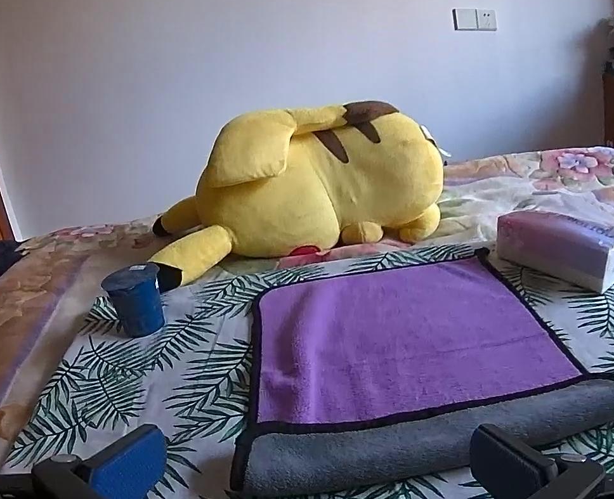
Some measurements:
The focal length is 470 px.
Input: Which is at less depth: pixel (198, 88) or pixel (209, 435)?
Output: pixel (209, 435)
Input: How far away from the viewer does pixel (437, 326) sit? Report lengths in cm.
Output: 41.9
Input: How far off is pixel (286, 292) from pixel (561, 244)? Report lengths in cm.
Output: 31.2
